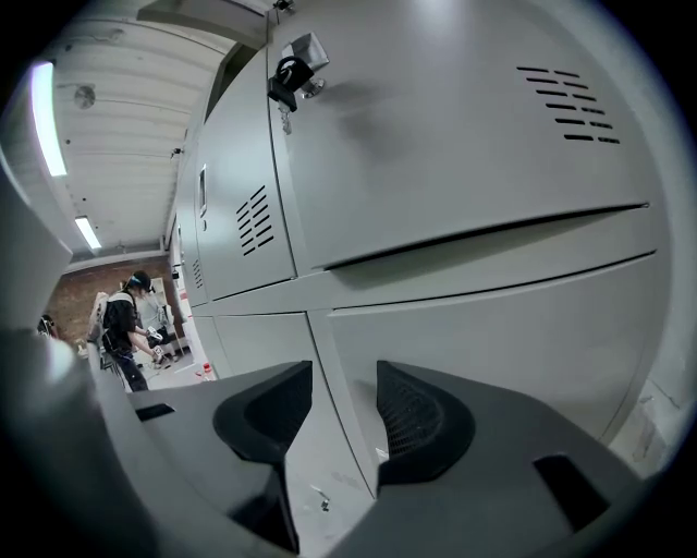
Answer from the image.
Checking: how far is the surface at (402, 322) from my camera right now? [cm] 9.5
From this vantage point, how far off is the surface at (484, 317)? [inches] 2.8
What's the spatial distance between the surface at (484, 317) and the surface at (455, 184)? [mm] 70
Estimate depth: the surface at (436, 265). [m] 0.081
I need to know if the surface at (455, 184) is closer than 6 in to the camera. Yes.
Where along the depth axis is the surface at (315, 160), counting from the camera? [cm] 9.6
